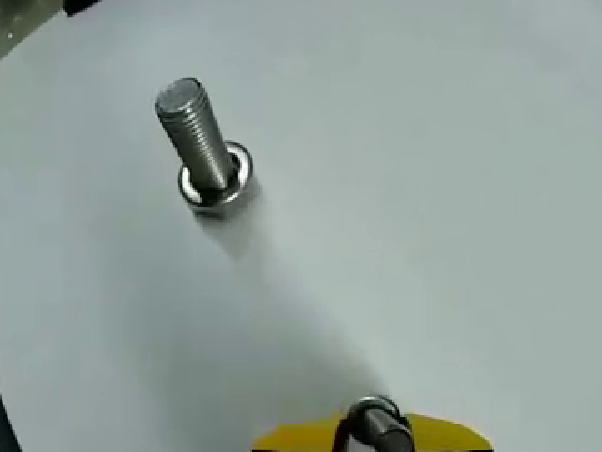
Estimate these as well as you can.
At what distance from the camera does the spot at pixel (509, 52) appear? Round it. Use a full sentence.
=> The camera is separated from the spot at pixel (509, 52) by 21 cm.
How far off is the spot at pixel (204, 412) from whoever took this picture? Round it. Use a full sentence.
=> The z-distance from the camera to the spot at pixel (204, 412) is 13 cm.
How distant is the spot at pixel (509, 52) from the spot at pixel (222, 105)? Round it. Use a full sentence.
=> Measured point to point, the spot at pixel (222, 105) and the spot at pixel (509, 52) are 21 cm apart.
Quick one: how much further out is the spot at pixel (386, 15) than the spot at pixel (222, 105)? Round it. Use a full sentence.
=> Along the optical axis, the spot at pixel (386, 15) is offset behind the spot at pixel (222, 105) by 3 cm.
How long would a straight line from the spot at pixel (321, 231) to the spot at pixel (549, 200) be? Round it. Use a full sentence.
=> The distance separating the spot at pixel (321, 231) and the spot at pixel (549, 200) is roughly 13 cm.
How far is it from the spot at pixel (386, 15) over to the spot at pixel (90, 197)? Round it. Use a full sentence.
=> The straight-line distance between the spot at pixel (386, 15) and the spot at pixel (90, 197) is 24 cm.
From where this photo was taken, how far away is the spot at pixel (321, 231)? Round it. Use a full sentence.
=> The spot at pixel (321, 231) lies at roughly 16 cm from the camera.
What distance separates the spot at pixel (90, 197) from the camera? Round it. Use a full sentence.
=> Looking through the camera, the spot at pixel (90, 197) is about 18 cm away.
